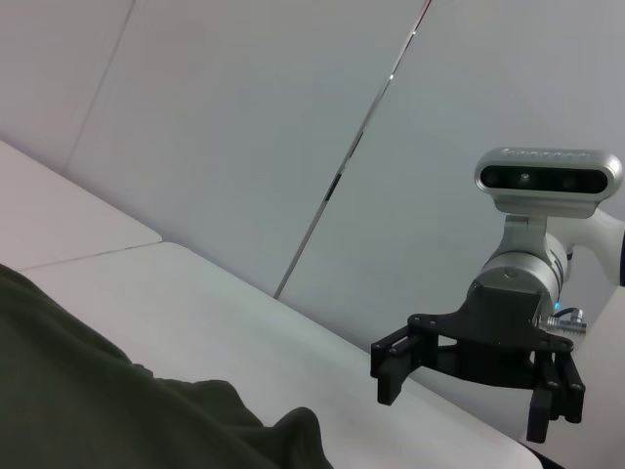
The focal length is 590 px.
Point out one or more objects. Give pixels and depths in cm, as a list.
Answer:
- shirt (88,401): 42.1 cm
- table (196,302): 67.4 cm

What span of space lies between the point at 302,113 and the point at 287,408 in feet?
1.295

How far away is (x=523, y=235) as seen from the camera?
47.3cm

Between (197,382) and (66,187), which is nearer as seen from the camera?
(197,382)

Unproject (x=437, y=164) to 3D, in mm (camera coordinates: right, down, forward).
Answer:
(165, -92, 751)

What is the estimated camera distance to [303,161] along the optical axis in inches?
30.97

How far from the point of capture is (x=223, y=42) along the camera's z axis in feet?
2.583

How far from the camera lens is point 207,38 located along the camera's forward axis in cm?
79.1

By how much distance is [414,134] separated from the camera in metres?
0.752

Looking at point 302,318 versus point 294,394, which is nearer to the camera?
point 294,394

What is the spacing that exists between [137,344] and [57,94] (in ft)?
1.572

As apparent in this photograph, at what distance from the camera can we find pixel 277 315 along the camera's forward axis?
758 mm

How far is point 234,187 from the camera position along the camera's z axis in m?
0.811

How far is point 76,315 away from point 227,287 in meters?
0.257

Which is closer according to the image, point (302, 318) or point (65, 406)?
point (65, 406)

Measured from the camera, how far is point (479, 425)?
28.98 inches

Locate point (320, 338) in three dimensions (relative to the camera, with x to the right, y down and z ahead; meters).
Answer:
(0.019, 0.128, 0.752)

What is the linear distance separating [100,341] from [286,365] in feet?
0.696
